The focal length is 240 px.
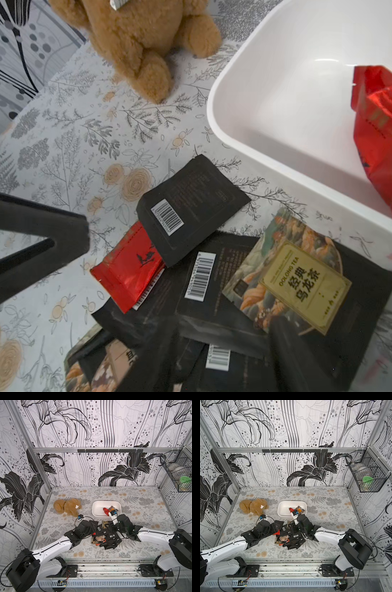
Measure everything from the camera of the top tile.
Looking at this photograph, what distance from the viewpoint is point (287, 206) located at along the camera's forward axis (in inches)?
7.78

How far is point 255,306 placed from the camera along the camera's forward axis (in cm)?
16.5

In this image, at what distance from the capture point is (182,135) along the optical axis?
284 mm

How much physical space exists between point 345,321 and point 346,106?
167 millimetres

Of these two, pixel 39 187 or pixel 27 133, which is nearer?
pixel 39 187

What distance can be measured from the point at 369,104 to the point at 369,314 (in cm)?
12.4

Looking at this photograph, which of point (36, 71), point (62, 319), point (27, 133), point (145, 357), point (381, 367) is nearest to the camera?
point (145, 357)

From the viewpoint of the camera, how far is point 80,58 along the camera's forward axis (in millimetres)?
477

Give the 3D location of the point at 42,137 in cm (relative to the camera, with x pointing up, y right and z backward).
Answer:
(8.8, -24.2, -41.6)

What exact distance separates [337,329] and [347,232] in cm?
6.5

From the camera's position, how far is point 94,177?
1.048ft

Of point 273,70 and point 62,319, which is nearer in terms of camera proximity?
point 273,70

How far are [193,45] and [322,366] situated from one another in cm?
33.7

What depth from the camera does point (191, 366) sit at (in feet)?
0.53

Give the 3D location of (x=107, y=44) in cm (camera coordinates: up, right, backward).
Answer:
(15.1, -9.2, -26.9)

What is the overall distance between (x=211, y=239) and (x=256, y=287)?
2.25 inches

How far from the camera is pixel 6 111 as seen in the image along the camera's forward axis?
21.11 inches

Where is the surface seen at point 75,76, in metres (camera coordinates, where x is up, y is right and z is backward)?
(0.198, -0.212, -0.455)

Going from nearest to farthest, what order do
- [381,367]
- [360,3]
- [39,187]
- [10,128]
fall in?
[381,367] → [360,3] → [39,187] → [10,128]

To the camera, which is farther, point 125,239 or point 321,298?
point 125,239

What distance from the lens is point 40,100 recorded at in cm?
47.3

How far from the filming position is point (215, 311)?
0.17m

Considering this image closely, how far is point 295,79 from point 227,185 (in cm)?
12.5
